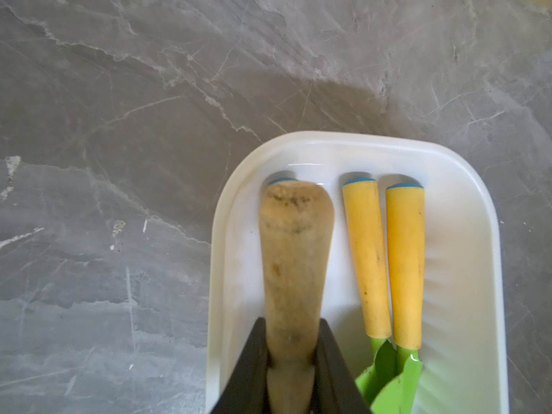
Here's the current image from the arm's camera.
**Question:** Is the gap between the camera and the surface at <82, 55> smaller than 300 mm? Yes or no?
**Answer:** yes

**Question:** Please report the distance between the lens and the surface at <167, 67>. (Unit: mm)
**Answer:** 167

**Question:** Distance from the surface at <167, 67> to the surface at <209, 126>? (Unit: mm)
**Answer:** 49

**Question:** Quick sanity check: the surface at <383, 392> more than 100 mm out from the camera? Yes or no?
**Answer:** yes

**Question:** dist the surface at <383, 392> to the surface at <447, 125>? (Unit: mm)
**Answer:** 212

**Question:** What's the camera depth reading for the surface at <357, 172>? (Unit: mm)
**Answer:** 161

